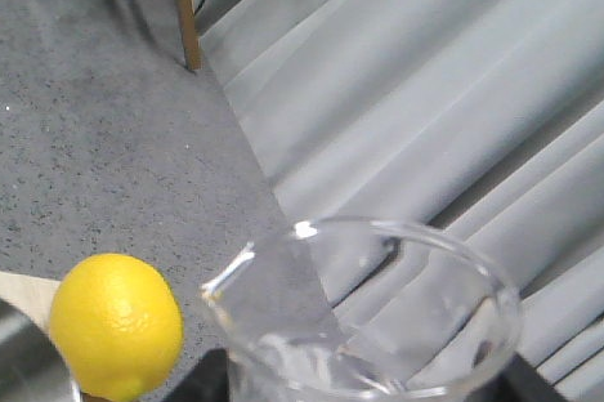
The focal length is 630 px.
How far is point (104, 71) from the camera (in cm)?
64.8
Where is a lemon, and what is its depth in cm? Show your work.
Position in the image: (115, 327)
Edges: (79, 262), (154, 387)
Span in the image = sqrt((154 - 79)^2 + (387 - 262)^2) = 146 px
Actual span: about 8.1 cm
Distance from the camera = focal length * actual span / span in the image = 630 * 8.1 / 146 = 35.0 cm
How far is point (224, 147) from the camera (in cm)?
75.9
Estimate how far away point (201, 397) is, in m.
0.093
